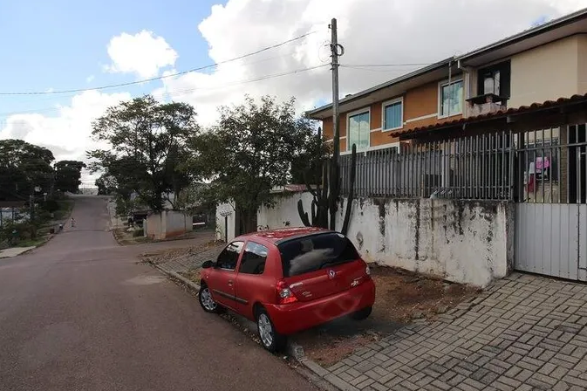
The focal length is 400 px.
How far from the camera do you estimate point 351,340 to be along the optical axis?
519cm

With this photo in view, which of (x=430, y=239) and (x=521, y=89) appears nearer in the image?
(x=430, y=239)

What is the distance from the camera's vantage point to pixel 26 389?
437 centimetres

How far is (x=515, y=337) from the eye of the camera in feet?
14.8

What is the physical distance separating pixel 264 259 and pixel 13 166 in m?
75.7

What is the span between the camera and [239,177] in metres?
12.1

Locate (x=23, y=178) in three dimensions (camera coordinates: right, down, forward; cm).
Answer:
(-4194, -262, 6585)

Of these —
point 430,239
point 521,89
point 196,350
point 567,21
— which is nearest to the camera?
point 196,350

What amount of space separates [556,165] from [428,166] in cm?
245

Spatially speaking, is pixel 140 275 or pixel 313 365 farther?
pixel 140 275

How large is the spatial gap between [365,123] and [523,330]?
14716 millimetres

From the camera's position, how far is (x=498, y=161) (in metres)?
6.73

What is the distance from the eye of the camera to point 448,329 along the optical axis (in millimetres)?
5118

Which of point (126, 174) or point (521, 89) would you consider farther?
point (126, 174)

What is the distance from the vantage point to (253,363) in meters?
4.85

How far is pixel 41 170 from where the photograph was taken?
7060 cm

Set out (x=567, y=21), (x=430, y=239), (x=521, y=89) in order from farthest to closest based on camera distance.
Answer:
(x=521, y=89) > (x=567, y=21) > (x=430, y=239)

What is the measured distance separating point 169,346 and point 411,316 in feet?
11.4

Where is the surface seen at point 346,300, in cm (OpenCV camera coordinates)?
(70, 138, 518)

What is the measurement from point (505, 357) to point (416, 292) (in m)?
2.76

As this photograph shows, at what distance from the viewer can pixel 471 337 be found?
15.6 feet

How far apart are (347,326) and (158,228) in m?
30.0

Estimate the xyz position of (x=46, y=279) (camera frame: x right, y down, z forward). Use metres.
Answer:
(-7.76, 2.67, 13.18)
